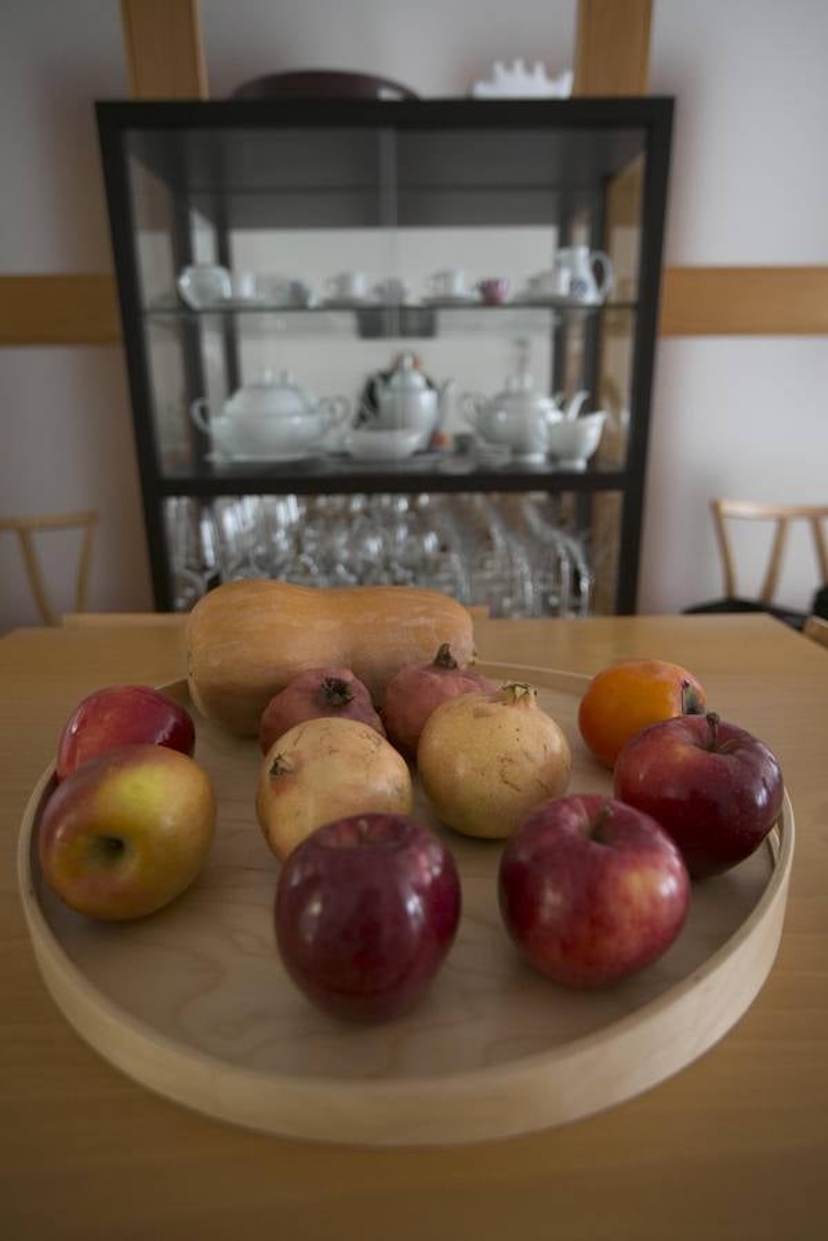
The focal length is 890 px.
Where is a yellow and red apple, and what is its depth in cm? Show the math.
Location: (127, 832)
Edge pixels: (58, 895), (198, 764)
Size in the image = √((198 − 58)² + (895 − 764)²) = 192 px
Real size ≈ 8.8 cm
Depth = focal length × real size / size in the image = 890 × 8.8 / 192 = 40.8 cm
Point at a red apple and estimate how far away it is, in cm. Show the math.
Location: (366, 913)
Edge pixels: (341, 1015), (391, 816)
Size in the image = √((391 − 341)² + (1015 − 816)²) = 205 px
Real size ≈ 8.1 cm
Depth = focal length × real size / size in the image = 890 × 8.1 / 205 = 35.2 cm
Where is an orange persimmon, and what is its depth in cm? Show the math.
Location: (635, 702)
Edge pixels: (580, 730), (692, 674)
Size in the image = √((692 − 580)² + (730 − 674)²) = 125 px
Real size ≈ 7.9 cm
Depth = focal length × real size / size in the image = 890 × 7.9 / 125 = 56.2 cm
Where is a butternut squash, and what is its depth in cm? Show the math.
Location: (308, 636)
Edge pixels: (186, 658), (468, 614)
Size in the image = √((468 − 186)² + (658 − 614)²) = 285 px
Real size ≈ 20.8 cm
Depth = focal length × real size / size in the image = 890 × 20.8 / 285 = 65.0 cm
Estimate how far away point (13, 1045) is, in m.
0.380
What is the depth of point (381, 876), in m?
0.351
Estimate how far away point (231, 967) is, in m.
0.392
